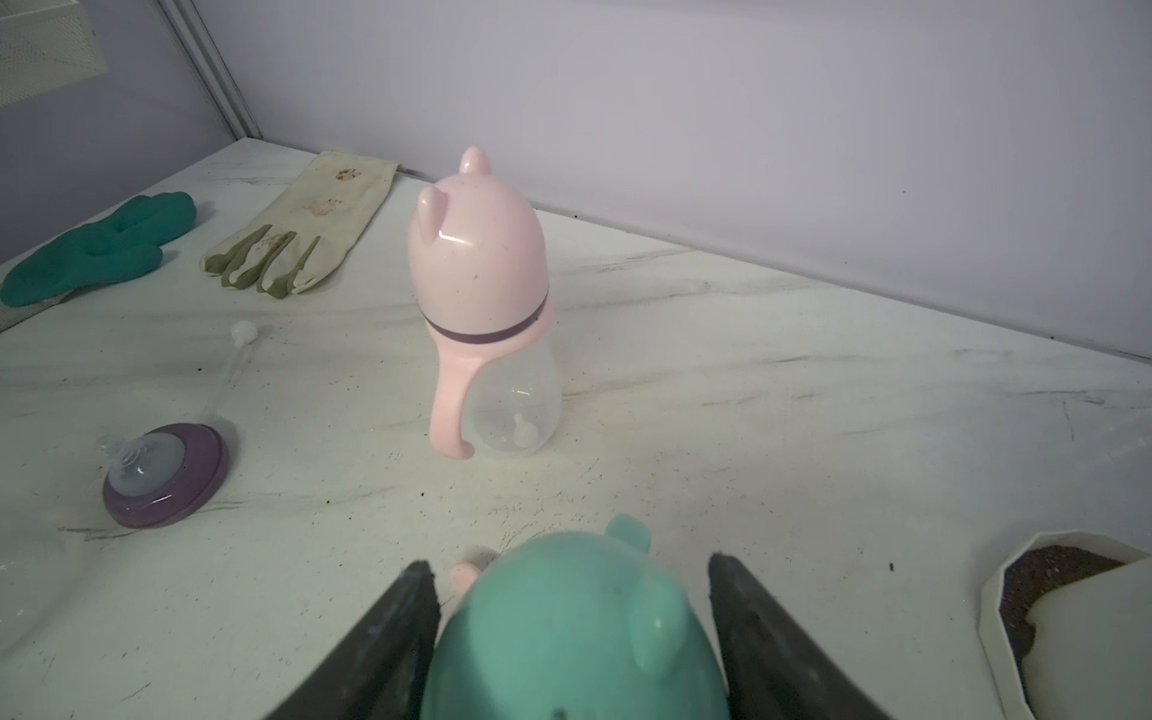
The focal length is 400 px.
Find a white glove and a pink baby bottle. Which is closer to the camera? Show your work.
White glove: pixel (297, 241), depth ≈ 44.4 cm
Pink baby bottle: pixel (477, 263), depth ≈ 17.0 cm
Compare the depths: 17.0 < 44.4
Closer to the camera: pink baby bottle
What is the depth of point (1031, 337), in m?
0.368
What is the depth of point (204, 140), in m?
0.607
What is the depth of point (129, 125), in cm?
52.8
